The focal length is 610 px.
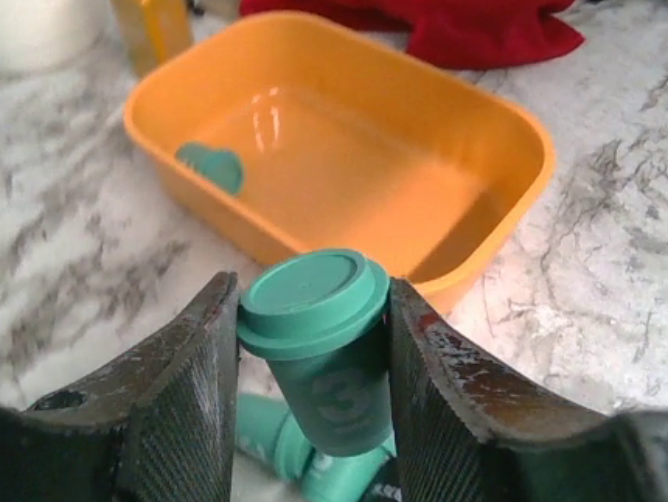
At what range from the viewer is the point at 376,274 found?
138 millimetres

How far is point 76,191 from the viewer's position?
415 millimetres

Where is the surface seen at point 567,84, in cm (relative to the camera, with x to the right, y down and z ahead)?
(18.3, -13.0, 47.0)

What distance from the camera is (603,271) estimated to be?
0.36 metres

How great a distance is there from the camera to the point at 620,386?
320mm

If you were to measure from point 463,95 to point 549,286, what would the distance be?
12.6 centimetres

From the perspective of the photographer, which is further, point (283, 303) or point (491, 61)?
point (491, 61)

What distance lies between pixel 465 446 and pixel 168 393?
0.04 m

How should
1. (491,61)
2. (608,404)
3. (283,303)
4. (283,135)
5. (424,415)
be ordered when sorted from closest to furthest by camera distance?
(424,415), (283,303), (608,404), (283,135), (491,61)

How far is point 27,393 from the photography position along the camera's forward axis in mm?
326

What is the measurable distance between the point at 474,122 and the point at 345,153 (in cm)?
9.3

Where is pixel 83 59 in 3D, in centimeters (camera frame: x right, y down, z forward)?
(-21.6, -16.4, 50.9)

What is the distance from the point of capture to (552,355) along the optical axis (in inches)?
13.07

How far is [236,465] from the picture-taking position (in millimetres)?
300

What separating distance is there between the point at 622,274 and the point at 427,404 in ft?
1.01

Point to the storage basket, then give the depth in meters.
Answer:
[364, 176], 0.412 meters

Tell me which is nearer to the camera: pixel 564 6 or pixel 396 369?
pixel 396 369

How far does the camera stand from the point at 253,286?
142 millimetres
